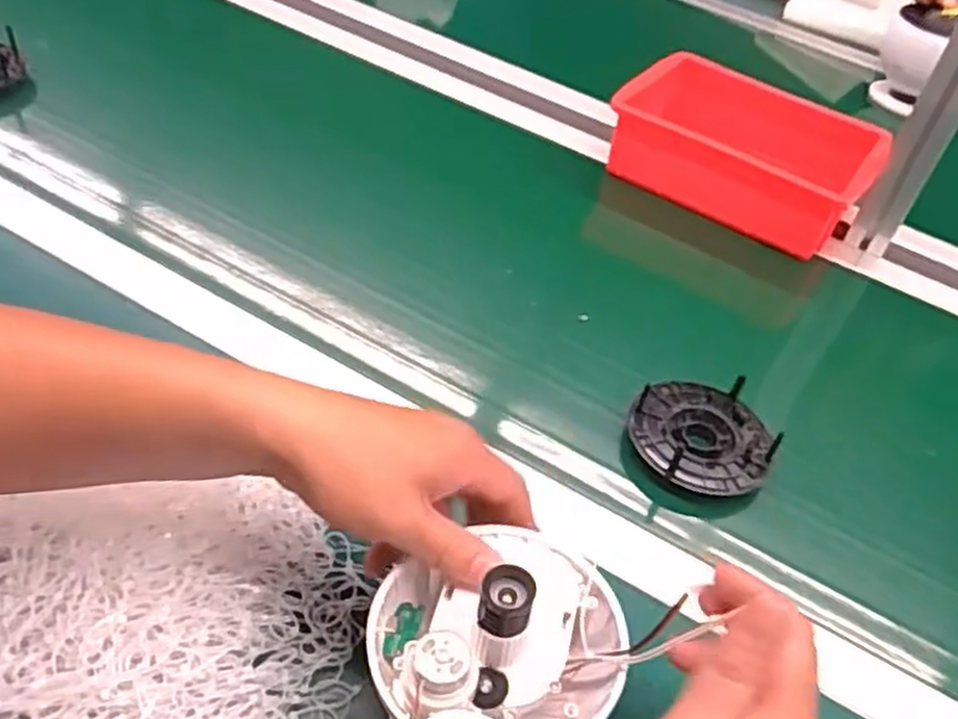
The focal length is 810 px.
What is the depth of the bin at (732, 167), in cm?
82.0
